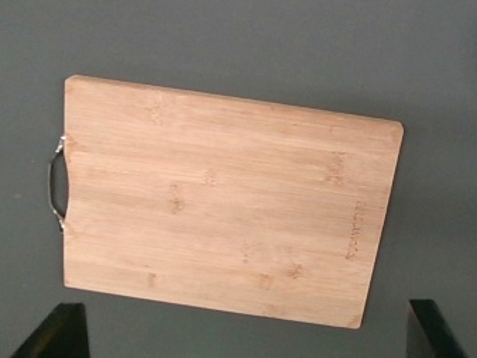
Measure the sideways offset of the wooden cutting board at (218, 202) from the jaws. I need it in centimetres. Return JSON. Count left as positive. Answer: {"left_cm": 5.7}
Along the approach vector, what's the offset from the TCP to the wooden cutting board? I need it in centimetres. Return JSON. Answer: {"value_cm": 39.1}
